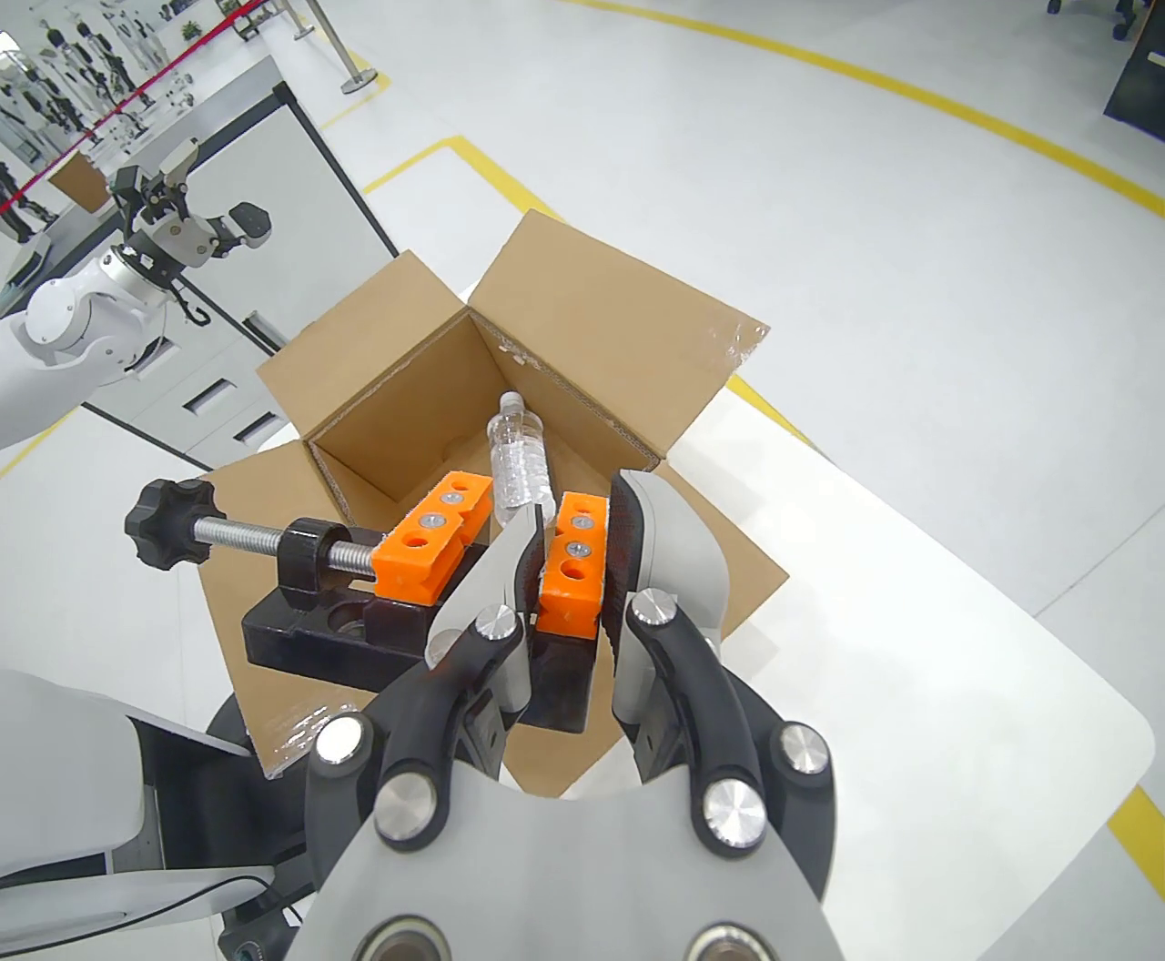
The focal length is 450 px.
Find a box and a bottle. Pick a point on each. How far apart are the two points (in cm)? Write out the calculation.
Box: pixel (390, 389), depth ≈ 48.3 cm
Bottle: pixel (515, 429), depth ≈ 51.5 cm
Gap across the image ≈ 14.1 cm
Depth gap = 51.5 - 48.3 = 3.2 cm
Distance = √(gap across the image² + depth gap²) = √(14.1² + 3.2²) = 14.5 cm
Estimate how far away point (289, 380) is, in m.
0.480
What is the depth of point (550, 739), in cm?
28.2
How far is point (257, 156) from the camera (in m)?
0.677
